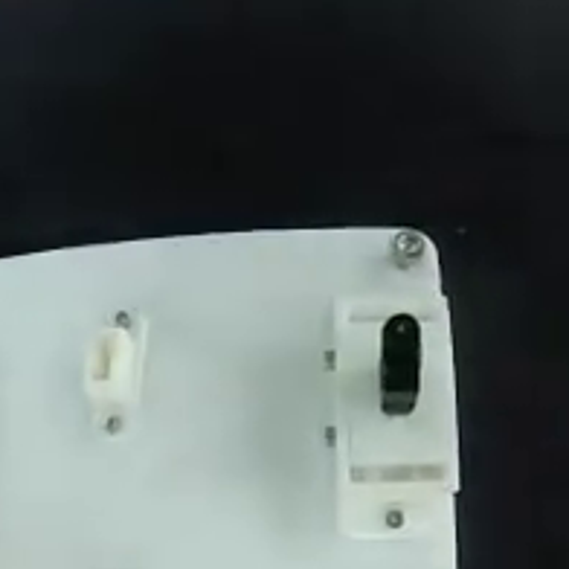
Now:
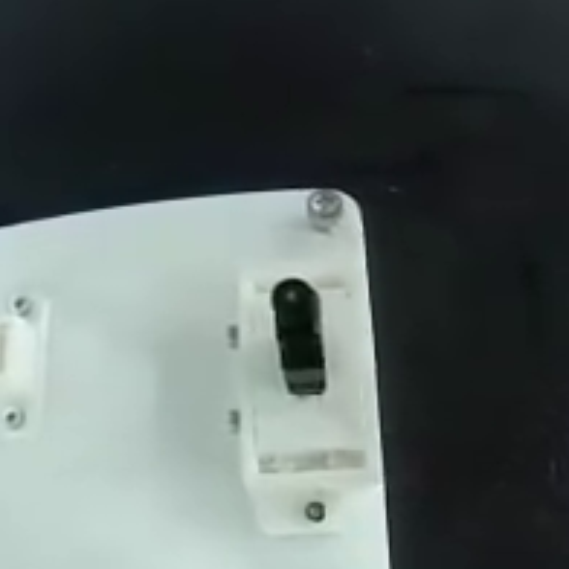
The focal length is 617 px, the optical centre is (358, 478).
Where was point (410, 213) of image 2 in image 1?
[478, 253]
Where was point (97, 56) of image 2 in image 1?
[182, 85]
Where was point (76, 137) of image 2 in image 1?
[166, 163]
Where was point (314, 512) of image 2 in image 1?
[394, 519]
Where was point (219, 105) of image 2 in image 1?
[302, 142]
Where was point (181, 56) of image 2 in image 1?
[264, 92]
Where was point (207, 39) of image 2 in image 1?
[288, 76]
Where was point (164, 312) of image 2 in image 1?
[257, 333]
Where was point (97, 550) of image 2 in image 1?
[189, 547]
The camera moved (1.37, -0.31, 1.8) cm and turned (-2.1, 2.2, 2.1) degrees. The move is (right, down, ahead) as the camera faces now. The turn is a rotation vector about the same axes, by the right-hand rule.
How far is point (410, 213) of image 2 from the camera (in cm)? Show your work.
Same point in image 1: (478, 253)
Lens distortion: too large to triangulate
Estimated depth ≈ 16.8 cm
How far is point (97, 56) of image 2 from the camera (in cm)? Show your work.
Same point in image 1: (182, 85)
Lens distortion: too large to triangulate
Estimated depth ≈ 16.9 cm
